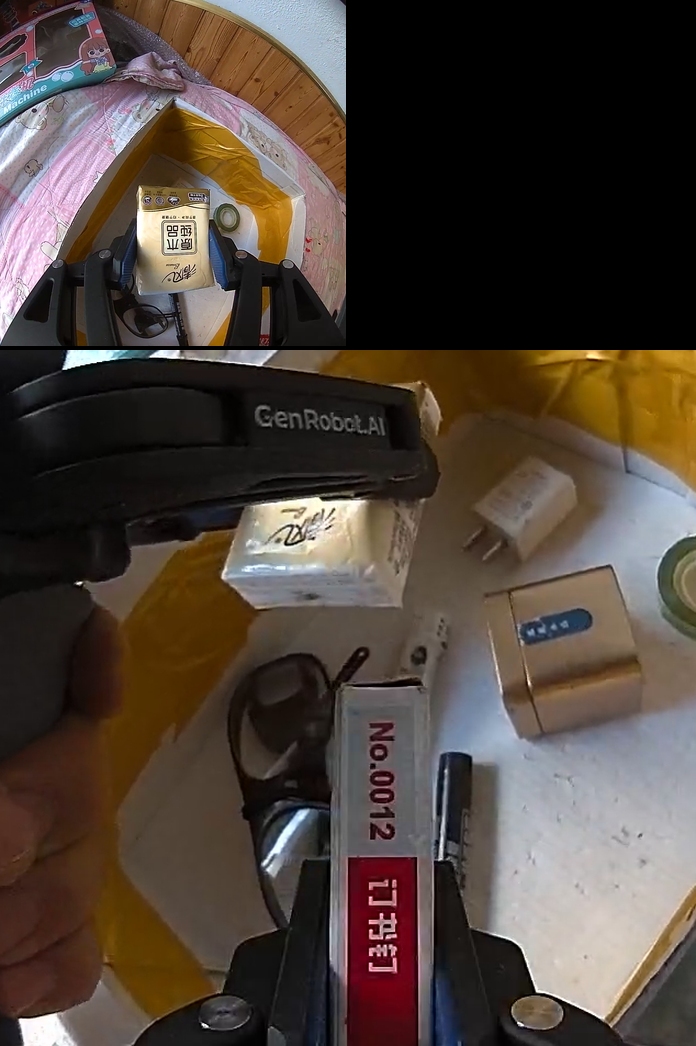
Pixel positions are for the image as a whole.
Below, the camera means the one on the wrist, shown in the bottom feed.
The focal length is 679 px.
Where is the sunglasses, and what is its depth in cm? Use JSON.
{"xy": [275, 703], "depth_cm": 31.4}
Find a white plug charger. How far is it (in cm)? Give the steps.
Pixel: (515, 505)
Edges: (493, 487), (545, 539)
Size in the image = sqrt((545 - 493)^2 + (539 - 487)^2) = 74 px
Physical size: about 3.5 cm
Distance = focal length * physical size / size in the image = 679 * 3.5 / 74 = 32.1 cm
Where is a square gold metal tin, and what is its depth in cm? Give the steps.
Pixel: (571, 663)
Edges: (497, 669), (634, 637)
Size in the image = sqrt((634 - 497)^2 + (669 - 637)^2) = 141 px
Physical size: about 5.2 cm
Distance = focal length * physical size / size in the image = 679 * 5.2 / 141 = 25.0 cm
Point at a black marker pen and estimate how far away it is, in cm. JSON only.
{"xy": [453, 791], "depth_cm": 27.4}
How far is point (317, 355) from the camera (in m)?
0.258
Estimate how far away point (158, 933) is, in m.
0.280
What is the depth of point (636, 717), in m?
0.266
